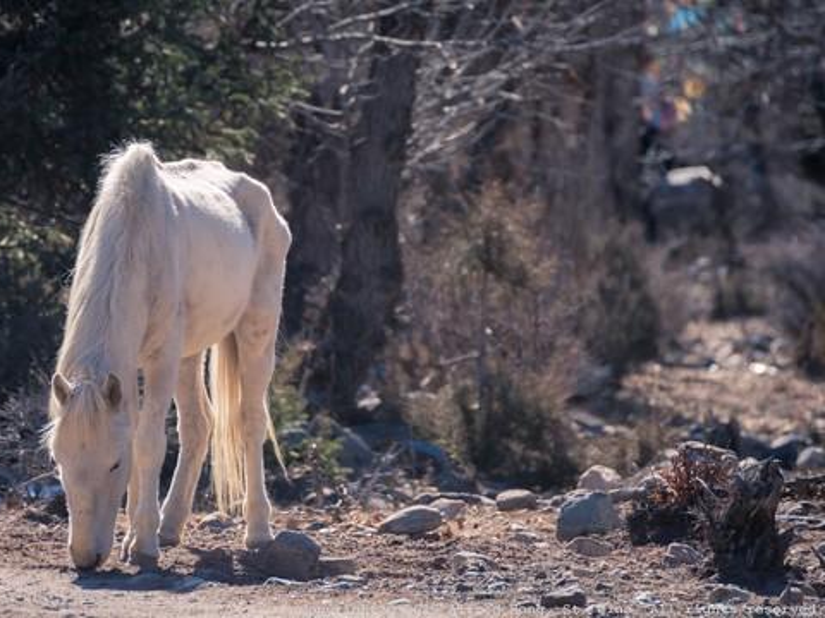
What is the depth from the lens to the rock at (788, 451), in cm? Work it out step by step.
Edges: (801, 435), (781, 467)
Real span across the line of sight ≈ 31.2 cm
Span in pixels = √((801 - 781)² + (467 - 435)²) = 38 px
Focal length ≈ 3480 px
Depth = focal length · real span / span in pixels = 3480 · 31.2 / 38 = 2857.3 cm
